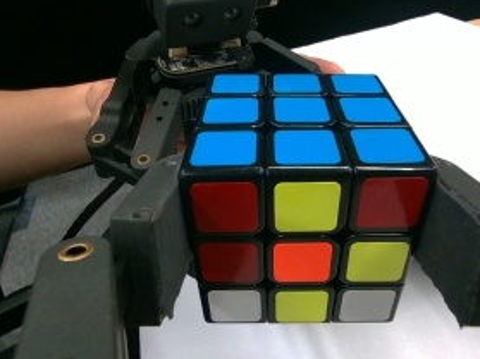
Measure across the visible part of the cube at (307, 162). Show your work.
Real size: about 6.5 cm
Edge pixels: (307, 76), (307, 322)
Size in the image = 322 - 76 = 246 px
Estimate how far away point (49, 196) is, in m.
1.468
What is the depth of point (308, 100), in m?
0.091
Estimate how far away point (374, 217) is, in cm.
7.7
